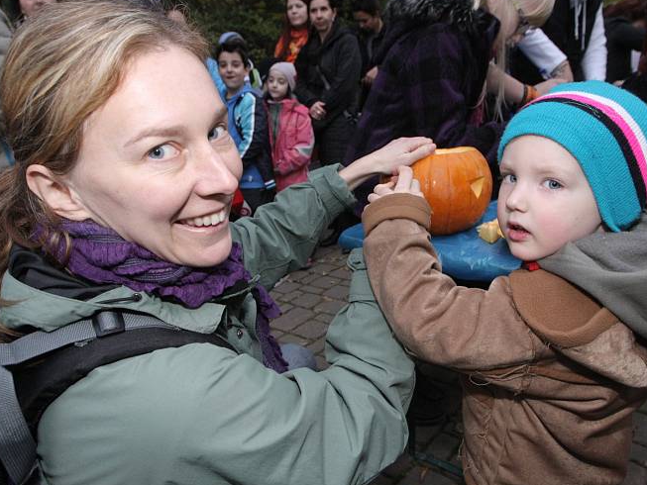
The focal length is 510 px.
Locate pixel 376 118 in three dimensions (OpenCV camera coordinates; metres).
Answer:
(0.29, -0.70, 2.85)

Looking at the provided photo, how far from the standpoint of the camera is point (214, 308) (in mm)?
1300

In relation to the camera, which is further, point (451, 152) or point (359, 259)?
point (451, 152)

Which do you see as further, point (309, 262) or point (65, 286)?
point (309, 262)

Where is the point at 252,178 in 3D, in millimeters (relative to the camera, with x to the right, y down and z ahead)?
(-801, -719, 5772)

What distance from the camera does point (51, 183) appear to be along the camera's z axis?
50.0 inches

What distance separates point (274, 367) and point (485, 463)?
76cm

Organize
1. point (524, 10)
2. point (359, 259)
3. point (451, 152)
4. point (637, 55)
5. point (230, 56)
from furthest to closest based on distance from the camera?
1. point (637, 55)
2. point (230, 56)
3. point (524, 10)
4. point (451, 152)
5. point (359, 259)

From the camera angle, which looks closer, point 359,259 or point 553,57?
point 359,259

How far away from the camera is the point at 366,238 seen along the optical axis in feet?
4.94

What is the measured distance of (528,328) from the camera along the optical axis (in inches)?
52.8

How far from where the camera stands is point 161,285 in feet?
4.15

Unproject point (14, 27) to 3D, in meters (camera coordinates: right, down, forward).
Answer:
(-2.24, -1.57, 3.79)

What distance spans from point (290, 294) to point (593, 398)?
3.96 meters

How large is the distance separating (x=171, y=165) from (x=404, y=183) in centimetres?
71

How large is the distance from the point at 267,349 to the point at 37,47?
1.01 metres

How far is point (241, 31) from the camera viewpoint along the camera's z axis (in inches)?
500

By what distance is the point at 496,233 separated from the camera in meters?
2.18

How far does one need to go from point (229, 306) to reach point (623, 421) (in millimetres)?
1282

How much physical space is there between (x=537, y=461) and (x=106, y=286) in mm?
1334

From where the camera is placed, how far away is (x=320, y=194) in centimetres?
201

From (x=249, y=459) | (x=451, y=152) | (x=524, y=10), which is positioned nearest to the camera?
(x=249, y=459)

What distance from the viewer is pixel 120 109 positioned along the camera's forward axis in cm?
114
